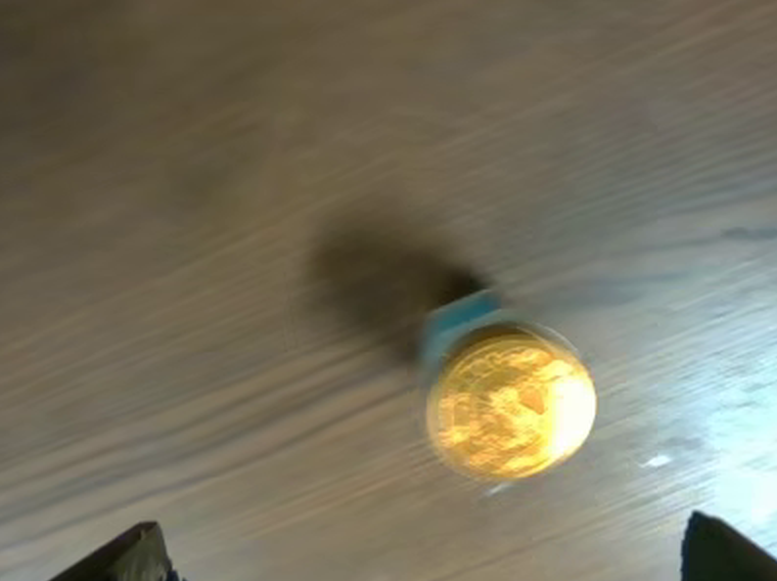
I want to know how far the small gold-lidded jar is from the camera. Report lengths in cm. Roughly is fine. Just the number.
16
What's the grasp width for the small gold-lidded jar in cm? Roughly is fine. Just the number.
4
